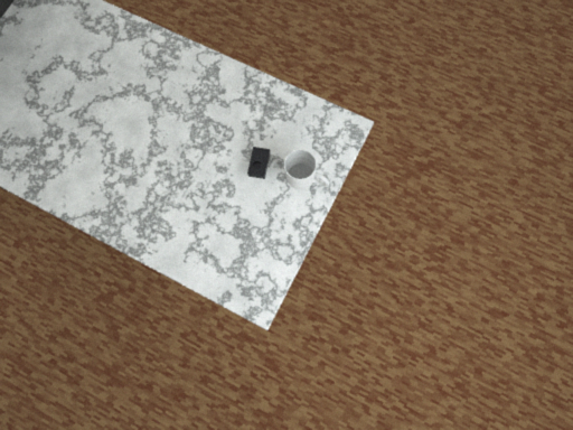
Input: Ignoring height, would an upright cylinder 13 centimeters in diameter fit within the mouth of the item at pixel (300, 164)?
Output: nope
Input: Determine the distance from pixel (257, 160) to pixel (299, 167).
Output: 10 centimeters
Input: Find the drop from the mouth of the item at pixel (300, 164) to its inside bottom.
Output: 8 centimeters
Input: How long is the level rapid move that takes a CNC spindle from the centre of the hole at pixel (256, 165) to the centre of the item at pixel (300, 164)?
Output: 11 centimeters
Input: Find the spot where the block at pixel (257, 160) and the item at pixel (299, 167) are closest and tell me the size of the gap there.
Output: 5 centimeters
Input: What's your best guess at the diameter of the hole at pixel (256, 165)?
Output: 2 centimeters
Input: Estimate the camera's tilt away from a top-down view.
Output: 15 degrees
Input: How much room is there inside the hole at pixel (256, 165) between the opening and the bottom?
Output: 1 centimeter
